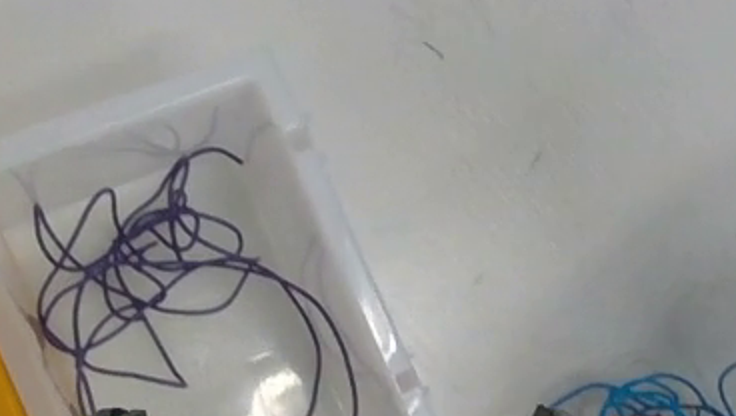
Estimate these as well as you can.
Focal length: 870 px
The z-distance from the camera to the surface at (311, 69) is 39 centimetres.
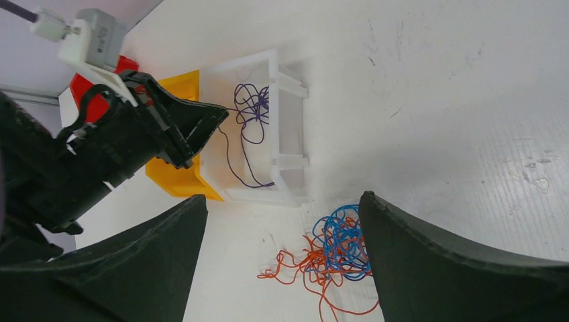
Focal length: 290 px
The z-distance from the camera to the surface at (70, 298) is 6 centimetres.
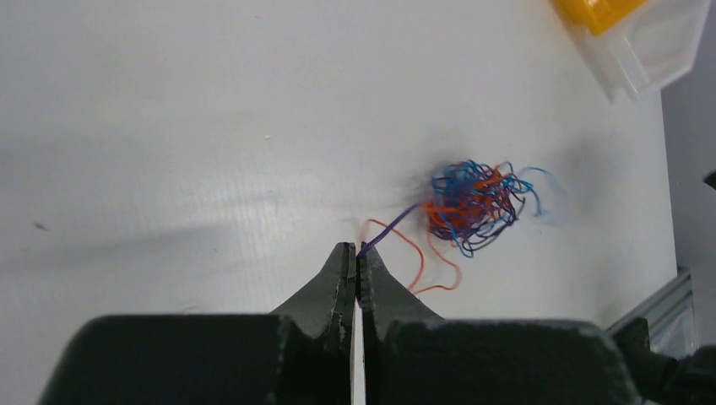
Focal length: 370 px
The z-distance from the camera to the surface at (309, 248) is 27 centimetres.
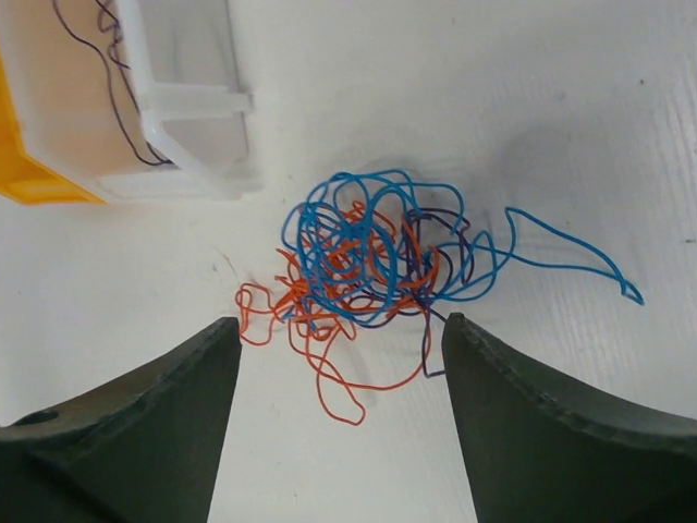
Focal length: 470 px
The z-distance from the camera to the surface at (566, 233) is 23 centimetres.
